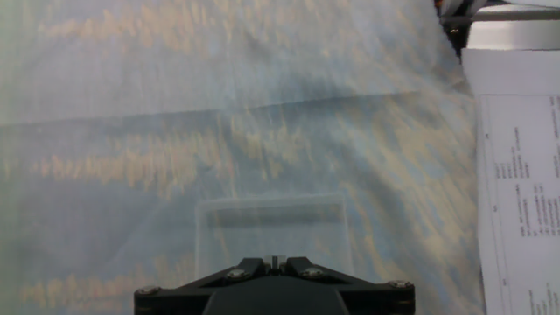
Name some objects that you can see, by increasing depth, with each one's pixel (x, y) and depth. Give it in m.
1. clear plastic container: [315, 227], 0.346 m
2. white printed paper: [517, 93], 0.363 m
3. blue patterned cloth: [120, 120], 0.368 m
4. silver metal object: [506, 26], 0.378 m

